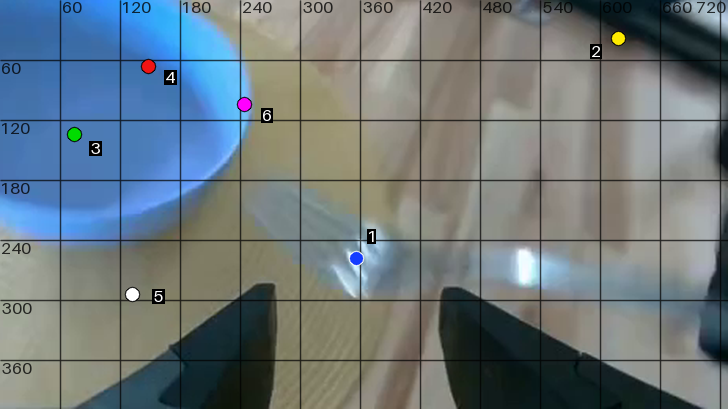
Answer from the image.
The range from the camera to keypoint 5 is 26.2 centimetres.
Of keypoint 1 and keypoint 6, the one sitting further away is keypoint 1.
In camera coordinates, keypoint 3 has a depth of 28.1 centimetres.
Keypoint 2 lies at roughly 59.5 centimetres from the camera.
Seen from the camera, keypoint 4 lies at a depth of 29.7 centimetres.
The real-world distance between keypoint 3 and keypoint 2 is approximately 56.5 centimetres.
